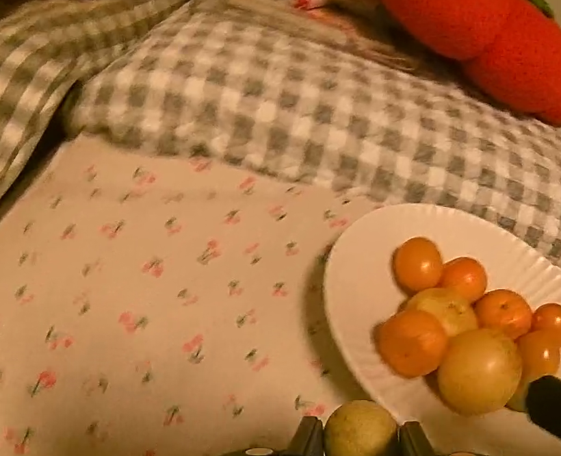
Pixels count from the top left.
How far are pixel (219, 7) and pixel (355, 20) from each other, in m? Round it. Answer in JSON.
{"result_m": 0.16}

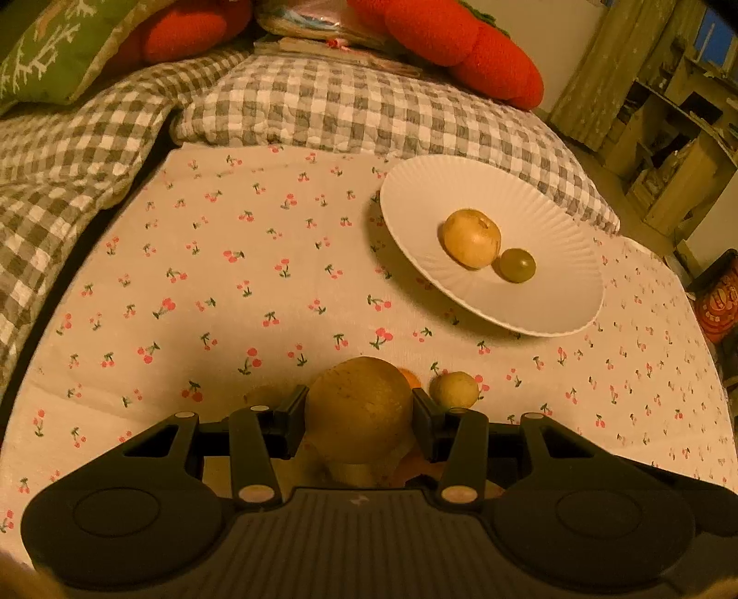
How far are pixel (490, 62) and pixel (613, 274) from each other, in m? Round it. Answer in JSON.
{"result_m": 0.32}

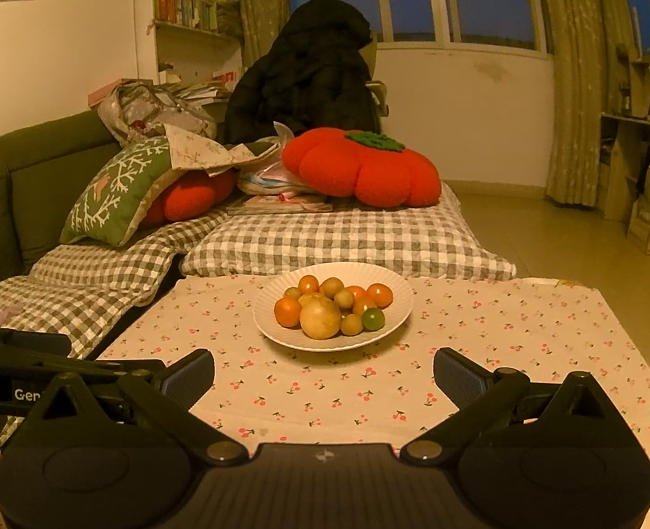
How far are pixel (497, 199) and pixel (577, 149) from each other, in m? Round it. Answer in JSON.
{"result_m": 0.69}

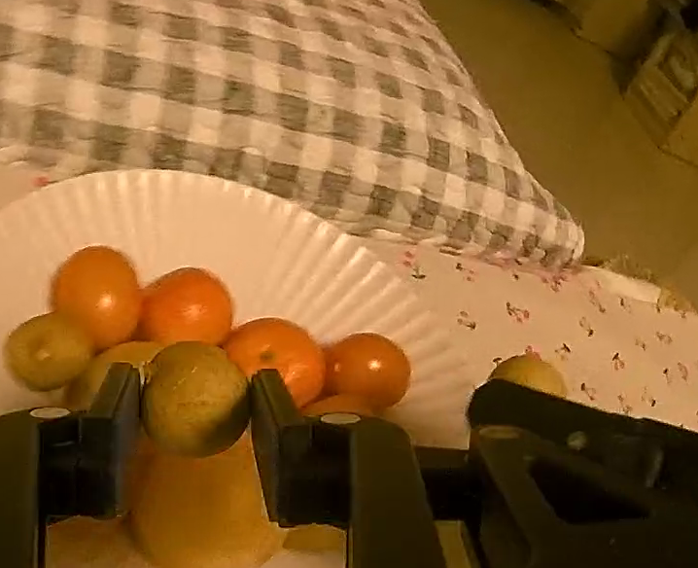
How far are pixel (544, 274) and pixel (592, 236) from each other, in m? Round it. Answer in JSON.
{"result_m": 0.98}

